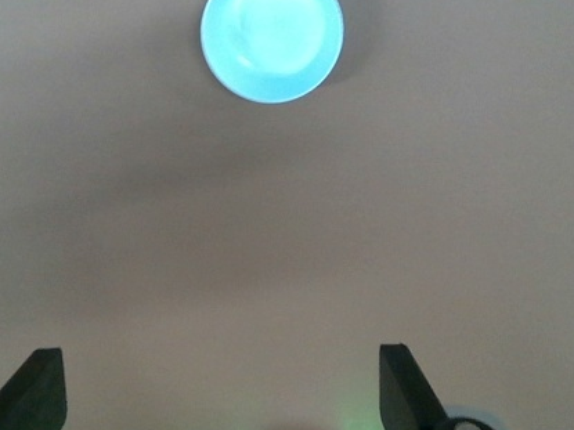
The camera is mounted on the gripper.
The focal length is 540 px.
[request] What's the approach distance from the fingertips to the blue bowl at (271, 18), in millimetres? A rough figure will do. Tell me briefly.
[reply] 338 mm.
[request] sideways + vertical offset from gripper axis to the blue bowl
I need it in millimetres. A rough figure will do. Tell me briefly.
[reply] 26 mm right and 149 mm up.
